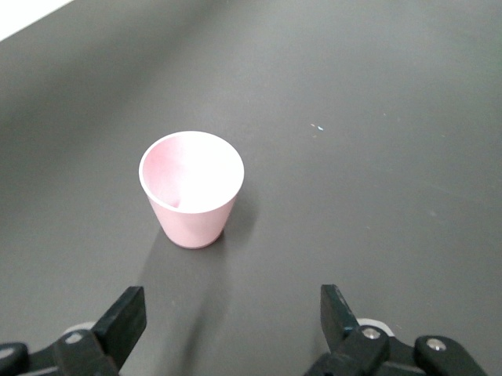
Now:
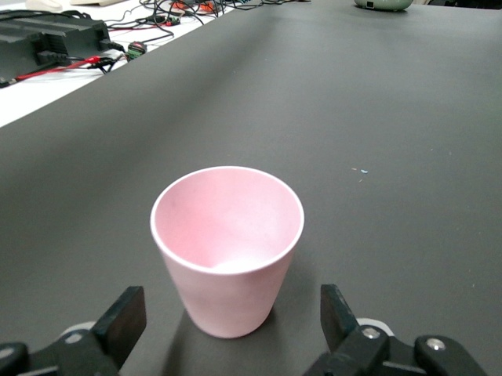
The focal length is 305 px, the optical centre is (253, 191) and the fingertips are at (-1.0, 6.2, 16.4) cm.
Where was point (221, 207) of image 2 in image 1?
[191, 158]
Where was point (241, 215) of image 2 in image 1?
[205, 165]
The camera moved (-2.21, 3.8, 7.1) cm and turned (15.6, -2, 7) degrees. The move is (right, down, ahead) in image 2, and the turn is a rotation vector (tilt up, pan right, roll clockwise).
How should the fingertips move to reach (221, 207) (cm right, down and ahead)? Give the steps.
Same point in image 1: (191, 158)
Lens distortion: small
With the camera's turn undone = (191, 158) rotated by (-15.6, 2, -7) degrees = (203, 249)
Shift in y = 249 - 207 = 42 px
Pixels from centre = 249 - 191 = 58 px
Depth = (focal length · move down - pixels from centre · move ahead) / shift = (305 · 3.8 - 58 · 7.1) / 42 = (1159 - 411.8) / 42 = 747.2 / 42 = 17.8 cm
Right of the camera = (x - centre x) · depth / focal length = (221 - 253) · 17.8 / 305 = -1.9 cm
Down from the camera = (y - centre y) · depth / focal length = (207 - 191) · 17.8 / 305 = 0.9 cm
Offset = (right, down, depth) - fingertips = (-1.9, 0.9, 17.8) - (-1.0, 6.2, 16.4) = (-0.9, -5.3, 1.4) cm
Would the fingertips close on that exact spot? no
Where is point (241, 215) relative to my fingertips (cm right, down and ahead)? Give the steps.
Same point in image 1: (205, 165)
Lens distortion: small
With the camera's turn undone = (205, 165) rotated by (-15.6, 2, -7) degrees = (217, 254)
Shift in y = 254 - 215 = 39 px
Pixels from centre = 254 - 191 = 63 px
Depth = (focal length · move down - pixels from centre · move ahead) / shift = (305 · 3.8 - 63 · 7.1) / 39 = (1159 - 447.3) / 39 = 711.7 / 39 = 18.2 cm
Right of the camera = (x - centre x) · depth / focal length = (241 - 253) · 18.2 / 305 = -0.7 cm
Down from the camera = (y - centre y) · depth / focal length = (215 - 191) · 18.2 / 305 = 1.4 cm
Offset = (right, down, depth) - fingertips = (-0.7, 1.4, 18.2) - (-1.0, 6.2, 16.4) = (0.3, -4.8, 1.8) cm
Would the fingertips close on that exact spot? no
